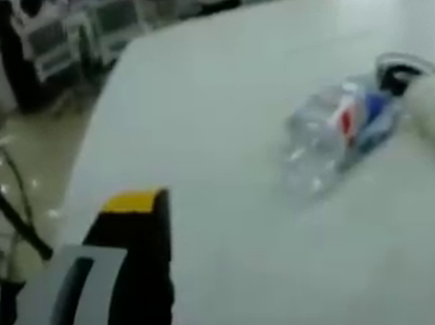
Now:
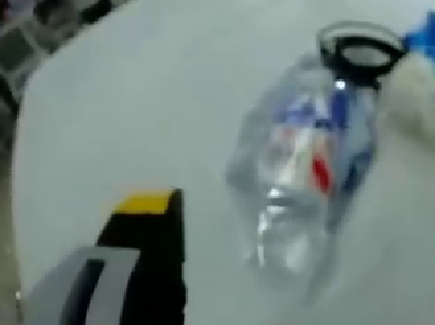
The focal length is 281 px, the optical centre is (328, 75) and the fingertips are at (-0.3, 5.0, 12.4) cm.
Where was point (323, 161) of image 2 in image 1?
[350, 115]
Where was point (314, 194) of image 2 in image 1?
[337, 134]
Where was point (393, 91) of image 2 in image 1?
[411, 96]
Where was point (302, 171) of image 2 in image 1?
[334, 116]
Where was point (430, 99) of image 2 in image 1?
[434, 103]
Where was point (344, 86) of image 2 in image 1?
[385, 94]
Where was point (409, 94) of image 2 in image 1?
[421, 99]
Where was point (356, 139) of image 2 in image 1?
[380, 125]
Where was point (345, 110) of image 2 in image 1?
[380, 108]
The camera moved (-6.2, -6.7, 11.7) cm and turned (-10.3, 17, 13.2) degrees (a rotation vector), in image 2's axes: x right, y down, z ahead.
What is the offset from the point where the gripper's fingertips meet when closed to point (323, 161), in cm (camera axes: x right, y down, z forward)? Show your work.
Match in image 1: (350, 115)
Lens distortion: small
Without the rotation = (350, 115) rotated by (10.3, -17, -13.2) degrees = (269, 68)
Disparity in y = 68 - 161 = -93 px
Pixels from centre = 68 - 75 = -7 px
Depth = (focal length × move down - pixels from centre × move ahead) / disparity = (281 × (-6.7) - (-7) × 11.7) / (-93) = (-1882.7 - (-81.9)) / (-93) = -1800.8 / (-93) = 19.4 cm
Right of the camera ≈ -0.4 cm
Down from the camera ≈ 6.2 cm
Offset = (right, down, depth) - fingertips = (-0.4, 6.2, 19.4) - (-0.3, 5.0, 12.4) = (-0.1, 1.2, 7.0) cm
Between the fingers? no
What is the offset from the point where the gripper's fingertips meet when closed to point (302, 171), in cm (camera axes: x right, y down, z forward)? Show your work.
Match in image 1: (334, 116)
Lens distortion: small
Without the rotation = (334, 116) rotated by (10.3, -17, -13.2) degrees = (253, 73)
Disparity in y = 73 - 171 = -98 px
Pixels from centre = 73 - 75 = -2 px
Depth = (focal length × move down - pixels from centre × move ahead) / disparity = (281 × (-6.7) - (-2) × 11.7) / (-98) = (-1882.7 - (-23.4)) / (-98) = -1859.3 / (-98) = 19.0 cm
Right of the camera ≈ -1.9 cm
Down from the camera ≈ 6.8 cm
Offset = (right, down, depth) - fingertips = (-1.9, 6.8, 19.0) - (-0.3, 5.0, 12.4) = (-1.6, 1.8, 6.6) cm
Between the fingers? no
